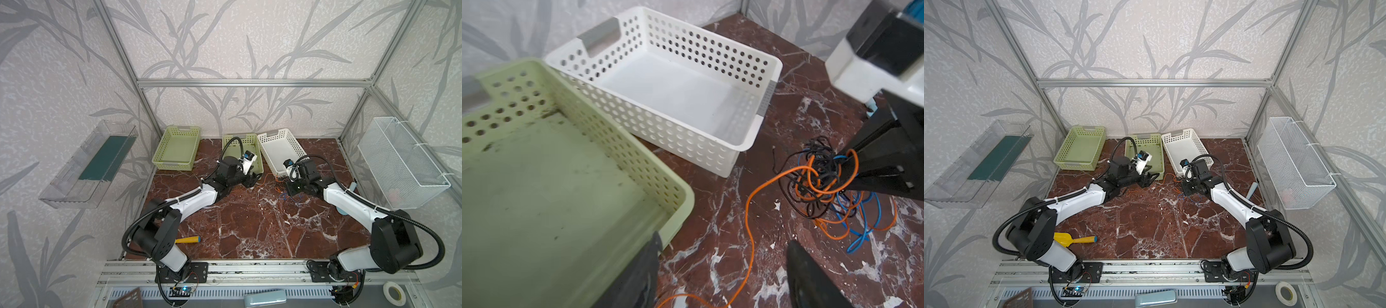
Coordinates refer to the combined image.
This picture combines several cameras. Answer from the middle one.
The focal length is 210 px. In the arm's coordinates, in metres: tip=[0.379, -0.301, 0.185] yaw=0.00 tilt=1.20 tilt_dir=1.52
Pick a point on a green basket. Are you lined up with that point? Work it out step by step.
Green basket: pixel (518, 171)
Going straight down, the gripper lands at: (700, 301)
Gap right in the picture ~ -0.238 m
Gap up in the picture ~ 0.122 m
Picture right, in the arm's axes = (cos(yaw), sin(yaw)) = (cos(0.00), sin(0.00)) = (1.000, 0.000)
Picture up, in the arm's axes = (-sin(yaw), cos(yaw)) = (0.000, 1.000)
Move = gap right * picture right + gap up * picture up = -0.238 * (1.000, 0.000) + 0.122 * (0.000, 1.000) = (-0.238, 0.122) m
Goal = tip + move = (0.379, -0.301) + (-0.238, 0.122) = (0.141, -0.179) m
Length of the move = sqrt((-0.238)**2 + 0.122**2) = 0.267 m
Lined up (within 0.02 m)? 0.267 >= 0.02, so no
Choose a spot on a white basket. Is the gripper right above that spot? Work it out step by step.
White basket: pixel (682, 96)
Going straight down, the gripper lands at: (700, 301)
Gap right in the picture ~ -0.050 m
Gap up in the picture ~ 0.282 m
Picture right, in the arm's axes = (cos(yaw), sin(yaw)) = (cos(0.00), sin(0.00)) = (1.000, 0.000)
Picture up, in the arm's axes = (-sin(yaw), cos(yaw)) = (0.000, 1.000)
Move = gap right * picture right + gap up * picture up = -0.050 * (1.000, 0.000) + 0.282 * (0.000, 1.000) = (-0.050, 0.282) m
Goal = tip + move = (0.379, -0.301) + (-0.050, 0.282) = (0.329, -0.019) m
Length of the move = sqrt((-0.050)**2 + 0.282**2) = 0.286 m
Lined up (within 0.02 m)? 0.286 >= 0.02, so no
